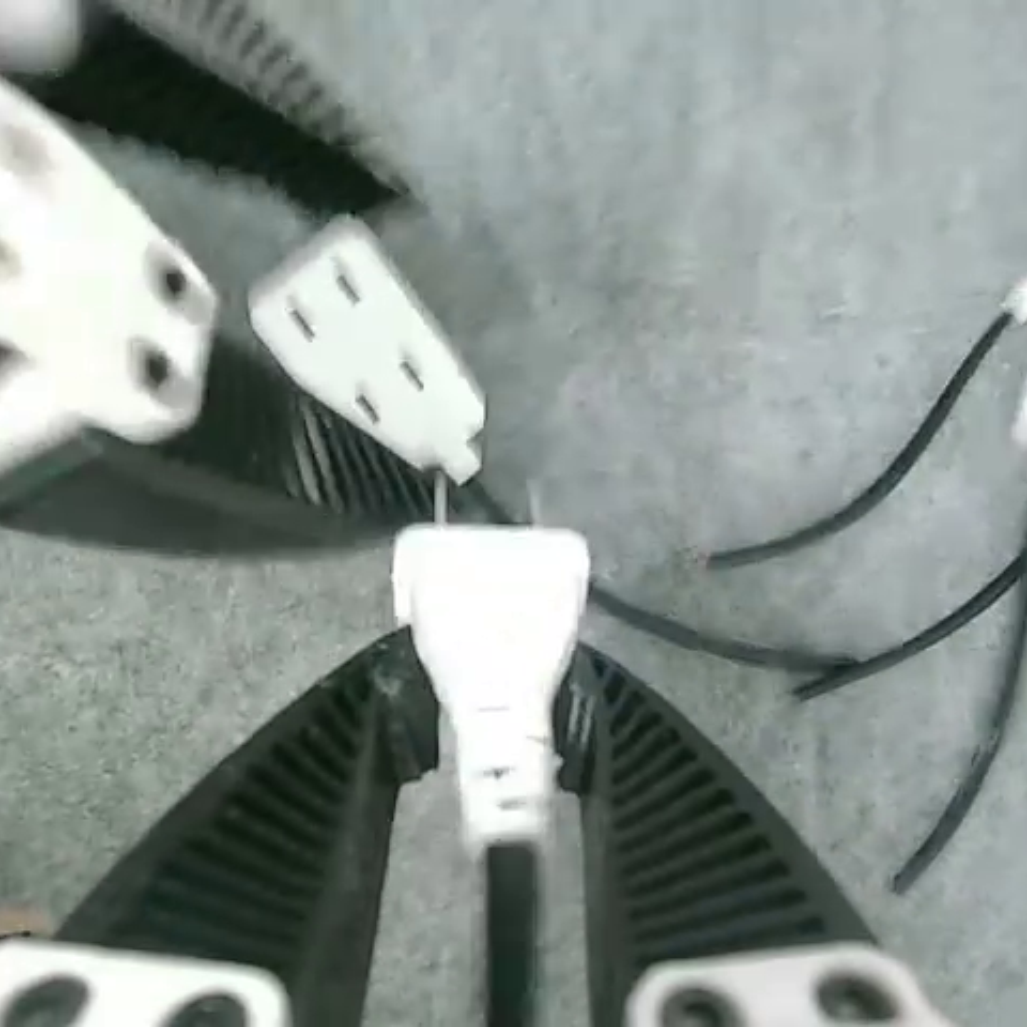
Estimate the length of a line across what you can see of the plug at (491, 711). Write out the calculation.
Physical size ≈ 4.2 cm
Endpoints: (491, 527), (491, 844)
Size in the image = 844 - 527 = 317 px
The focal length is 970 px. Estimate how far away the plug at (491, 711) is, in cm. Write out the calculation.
Depth = focal length * physical size / size in the image = 970 * 4.2 / 317 = 12.9 cm
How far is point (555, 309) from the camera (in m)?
0.24
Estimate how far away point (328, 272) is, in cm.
22.1
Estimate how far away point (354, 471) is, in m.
0.16
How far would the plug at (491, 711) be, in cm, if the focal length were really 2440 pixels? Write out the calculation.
Depth = focal length * physical size / size in the image = 2440 * 4.2 / 317 = 32.3 cm
